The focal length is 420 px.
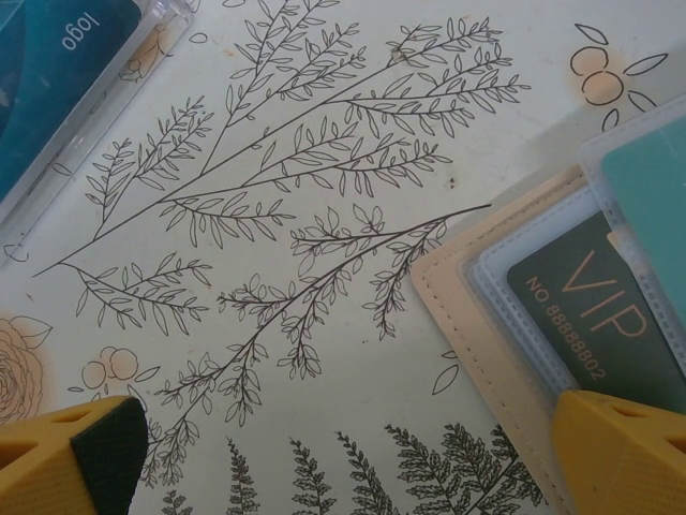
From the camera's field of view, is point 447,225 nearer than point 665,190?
No

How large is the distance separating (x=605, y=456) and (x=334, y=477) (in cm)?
6.2

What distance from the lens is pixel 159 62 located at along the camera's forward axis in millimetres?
134

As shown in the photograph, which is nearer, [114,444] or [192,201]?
[114,444]

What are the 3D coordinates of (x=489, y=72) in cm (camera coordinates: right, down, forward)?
(4.0, -5.0, 11.2)

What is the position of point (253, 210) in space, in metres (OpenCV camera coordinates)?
(-0.024, -0.013, 0.121)

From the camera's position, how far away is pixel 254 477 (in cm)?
11.2

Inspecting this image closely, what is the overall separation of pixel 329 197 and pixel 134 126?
0.069 m

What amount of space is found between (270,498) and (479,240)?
0.285ft

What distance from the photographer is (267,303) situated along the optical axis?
4.61 inches

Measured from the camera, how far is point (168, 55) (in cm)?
13.3

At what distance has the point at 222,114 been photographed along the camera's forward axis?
127 mm

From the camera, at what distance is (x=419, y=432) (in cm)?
10.5

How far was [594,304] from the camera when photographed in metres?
0.094

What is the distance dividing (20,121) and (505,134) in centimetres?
13.7

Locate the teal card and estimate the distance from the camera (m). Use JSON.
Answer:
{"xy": [654, 204], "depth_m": 0.088}

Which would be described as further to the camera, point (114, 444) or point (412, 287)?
point (412, 287)

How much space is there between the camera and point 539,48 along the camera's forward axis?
11.1 cm
